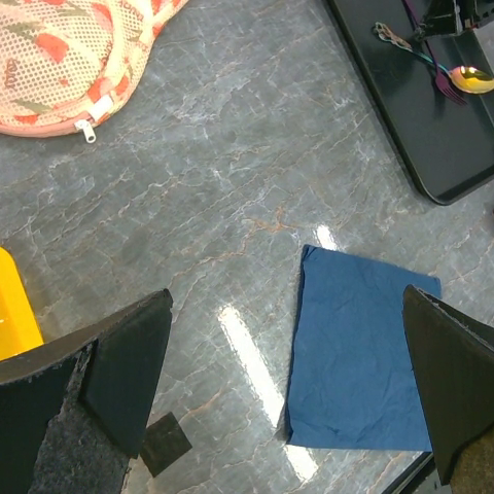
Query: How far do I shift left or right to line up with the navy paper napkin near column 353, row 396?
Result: Best guess: 6.8 cm to the right.
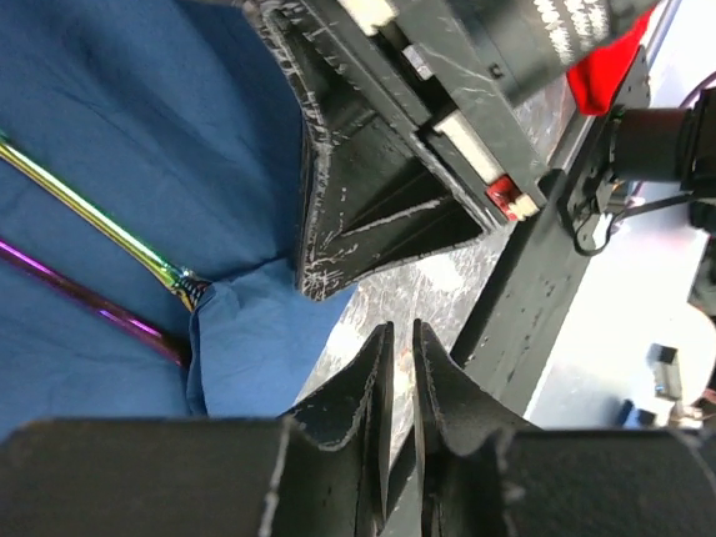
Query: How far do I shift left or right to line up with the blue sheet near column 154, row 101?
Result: Best guess: 7.6 cm to the left.
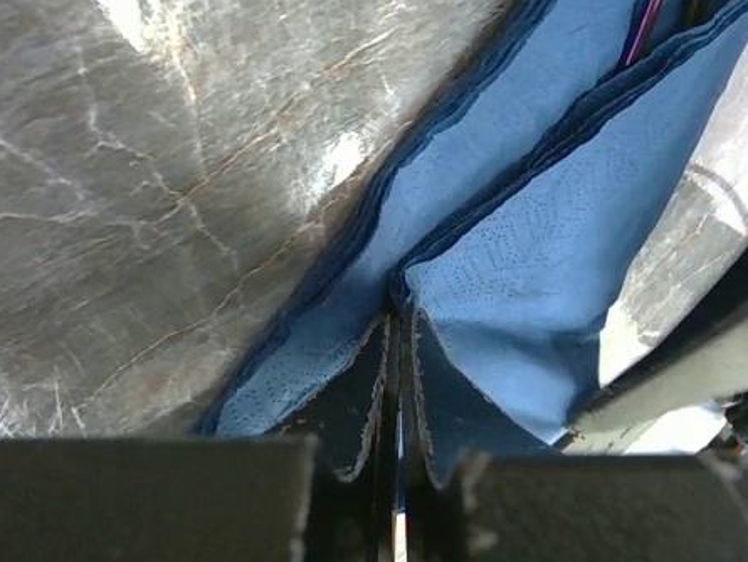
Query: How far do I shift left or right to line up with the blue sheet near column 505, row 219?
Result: Best guess: 2.3 cm to the right.
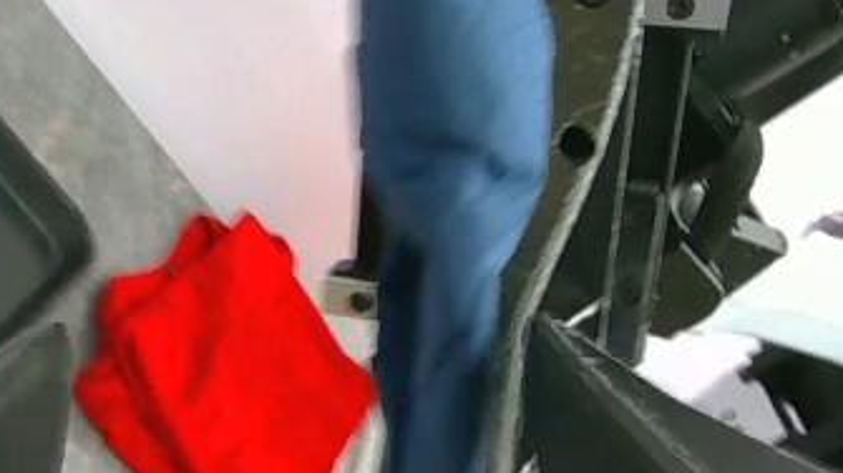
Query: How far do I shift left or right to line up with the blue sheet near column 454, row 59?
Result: Best guess: 2.1 cm to the right.
